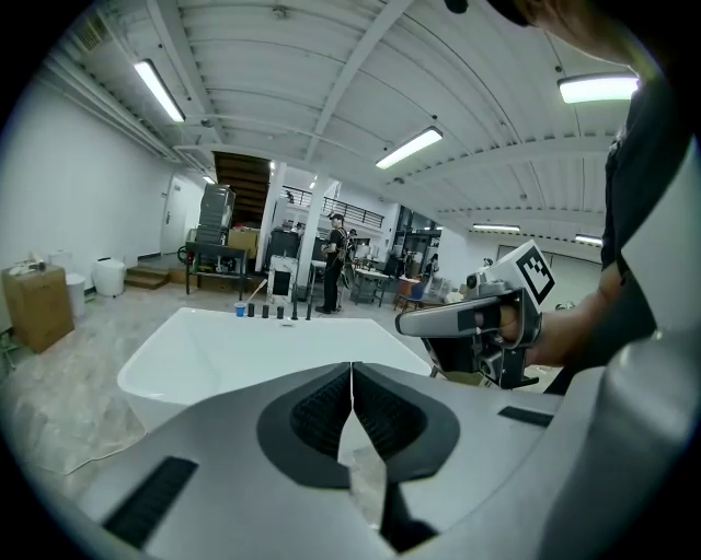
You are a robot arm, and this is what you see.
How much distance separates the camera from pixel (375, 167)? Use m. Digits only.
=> 2.9
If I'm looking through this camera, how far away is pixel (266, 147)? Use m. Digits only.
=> 2.4
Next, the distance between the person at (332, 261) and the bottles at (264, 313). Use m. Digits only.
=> 1.8
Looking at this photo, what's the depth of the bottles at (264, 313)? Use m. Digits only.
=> 1.0
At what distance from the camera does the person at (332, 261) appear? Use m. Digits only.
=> 2.7
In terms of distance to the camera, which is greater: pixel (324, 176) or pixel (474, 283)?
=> pixel (324, 176)
